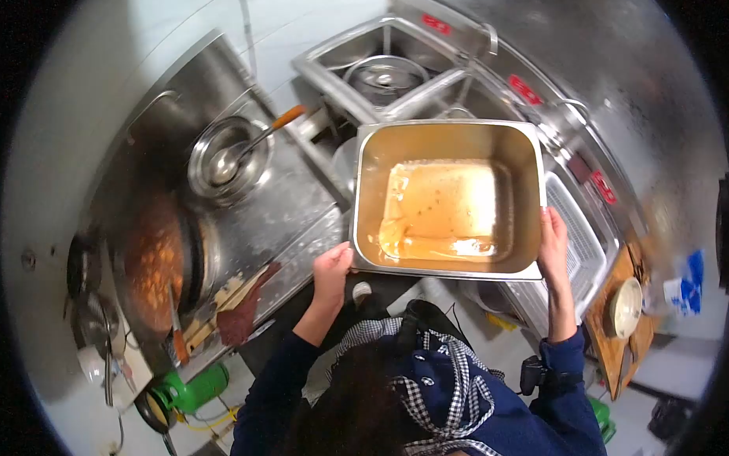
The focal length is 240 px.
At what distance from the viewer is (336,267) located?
368 millimetres

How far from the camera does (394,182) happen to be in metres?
0.53

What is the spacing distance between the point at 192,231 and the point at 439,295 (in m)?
1.25

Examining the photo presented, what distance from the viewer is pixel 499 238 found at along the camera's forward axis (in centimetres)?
44.1

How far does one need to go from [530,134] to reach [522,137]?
21mm

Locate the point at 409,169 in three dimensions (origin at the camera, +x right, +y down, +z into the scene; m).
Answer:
(0.100, -0.131, 0.522)

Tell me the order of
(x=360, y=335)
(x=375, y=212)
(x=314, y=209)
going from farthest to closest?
(x=314, y=209) > (x=375, y=212) > (x=360, y=335)

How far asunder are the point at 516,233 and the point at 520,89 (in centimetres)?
62.6

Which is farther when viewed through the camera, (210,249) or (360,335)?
(210,249)

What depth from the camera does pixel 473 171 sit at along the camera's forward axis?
47.5 cm

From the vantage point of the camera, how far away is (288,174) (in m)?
0.74

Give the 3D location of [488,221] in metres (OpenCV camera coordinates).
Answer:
(0.259, -0.014, 0.457)

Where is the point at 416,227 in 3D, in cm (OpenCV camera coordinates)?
(11.0, -0.1, 50.4)

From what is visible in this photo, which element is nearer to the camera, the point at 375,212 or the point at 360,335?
the point at 360,335

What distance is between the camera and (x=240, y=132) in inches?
27.88

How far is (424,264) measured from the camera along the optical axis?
0.47 m

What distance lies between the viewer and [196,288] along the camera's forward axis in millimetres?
688

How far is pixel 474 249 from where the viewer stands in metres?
0.46

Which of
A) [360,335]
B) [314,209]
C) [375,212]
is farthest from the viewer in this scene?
[314,209]

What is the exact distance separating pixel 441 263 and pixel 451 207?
0.12 metres

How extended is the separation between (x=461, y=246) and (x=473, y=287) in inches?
27.12

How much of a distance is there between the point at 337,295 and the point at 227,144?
2.334ft
